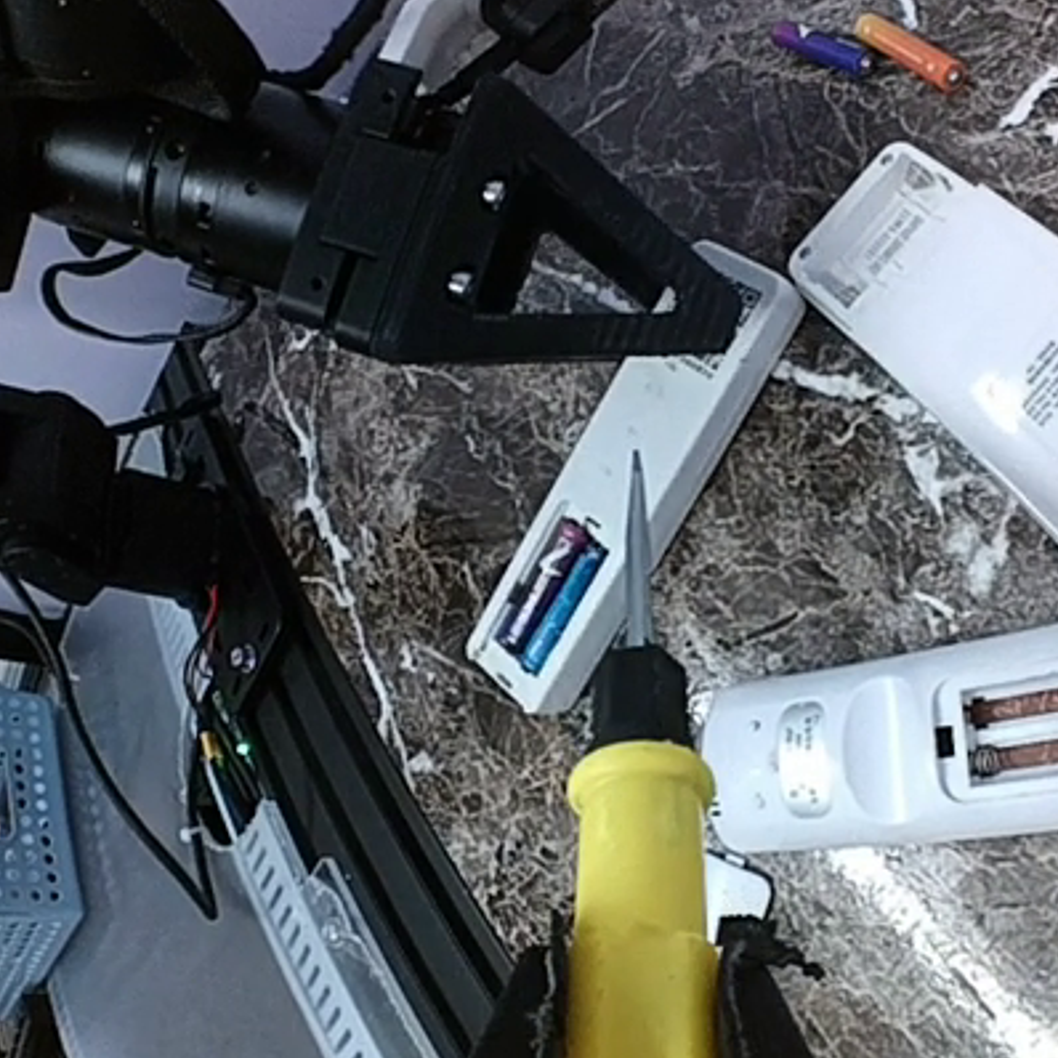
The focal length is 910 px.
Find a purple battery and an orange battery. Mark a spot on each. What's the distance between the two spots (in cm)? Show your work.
Purple battery: at (567, 546), depth: about 27.1 cm
Orange battery: at (873, 30), depth: about 25.1 cm
Offset in the image plane: about 18.7 cm
Depth offset = 27.1 - 25.1 = 2.0 cm
Distance = sqrt(offset in the image plane^2 + depth offset^2) = sqrt(18.7^2 + 2.0^2) = 18.8 cm
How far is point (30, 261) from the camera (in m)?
0.489
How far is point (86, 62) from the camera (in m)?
0.172
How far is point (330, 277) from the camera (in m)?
0.186
